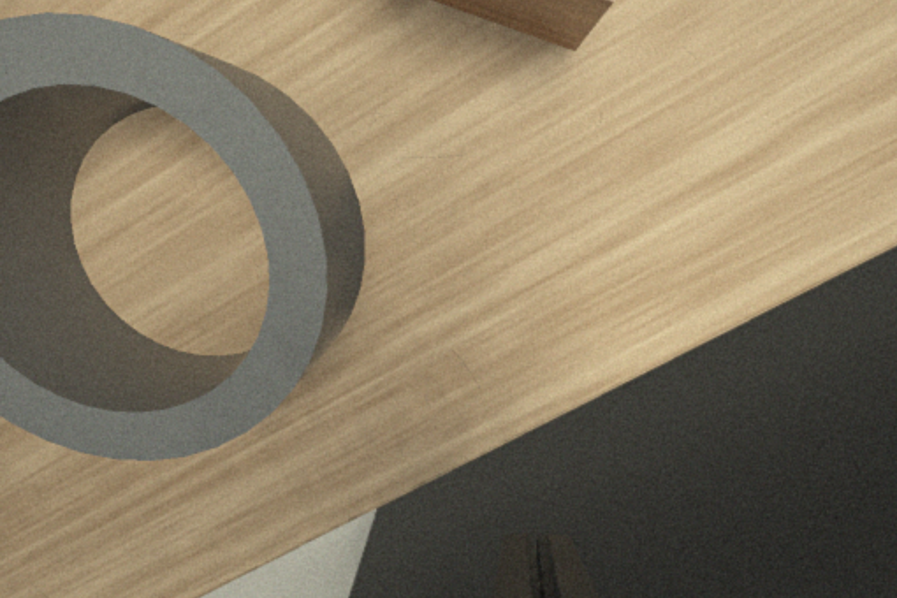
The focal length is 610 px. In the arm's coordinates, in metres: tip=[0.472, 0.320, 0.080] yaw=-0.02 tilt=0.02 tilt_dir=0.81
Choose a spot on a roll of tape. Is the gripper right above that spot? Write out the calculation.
Roll of tape: at (46, 285)
Going straight down, the gripper lands at: (516, 399)
Gap right in the picture ~ -0.136 m
Gap up in the picture ~ 0.038 m
Picture right, in the arm's axes = (cos(yaw), sin(yaw)) = (cos(-0.02), sin(-0.02)) = (1.000, -0.020)
Picture up, in the arm's axes = (-sin(yaw), cos(yaw)) = (0.020, 1.000)
Move = gap right * picture right + gap up * picture up = -0.136 * (1.000, -0.020) + 0.038 * (0.020, 1.000) = (-0.135, 0.041) m
New position = tip + move = (0.472, 0.320) + (-0.135, 0.041) = (0.337, 0.361) m
Distance to move = sqrt((-0.135)**2 + 0.041**2) = 0.141 m
Lined up (within 0.02 m)? 0.141 >= 0.02, so no
